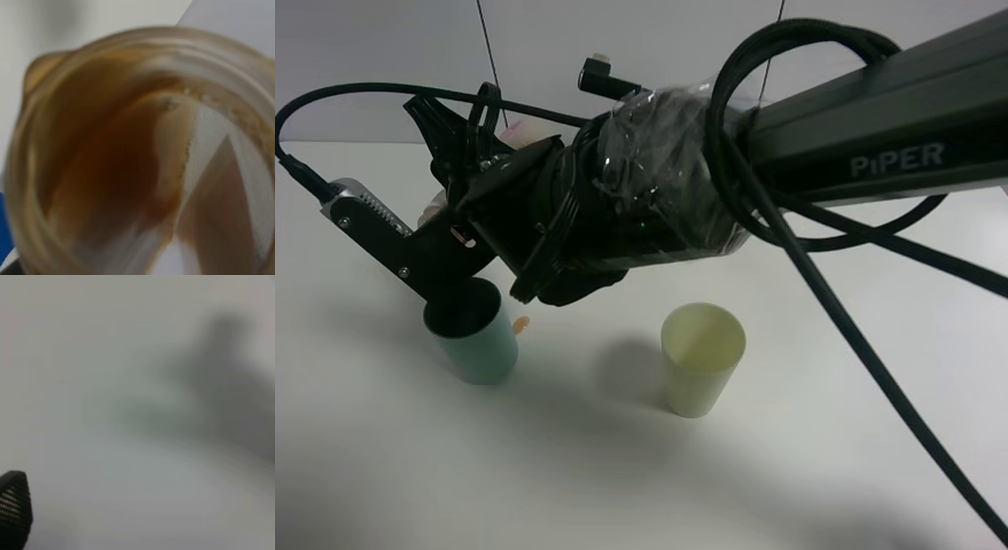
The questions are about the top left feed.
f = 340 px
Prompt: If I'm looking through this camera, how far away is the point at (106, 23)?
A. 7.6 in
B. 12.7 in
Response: B

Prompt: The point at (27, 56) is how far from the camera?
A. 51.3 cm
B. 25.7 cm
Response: B

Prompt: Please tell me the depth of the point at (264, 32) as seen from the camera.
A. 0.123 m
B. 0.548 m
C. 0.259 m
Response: B

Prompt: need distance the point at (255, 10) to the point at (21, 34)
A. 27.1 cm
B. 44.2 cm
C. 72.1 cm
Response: B

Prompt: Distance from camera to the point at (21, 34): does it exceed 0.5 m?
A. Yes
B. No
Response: B

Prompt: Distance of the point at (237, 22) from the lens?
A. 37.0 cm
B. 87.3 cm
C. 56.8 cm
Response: C

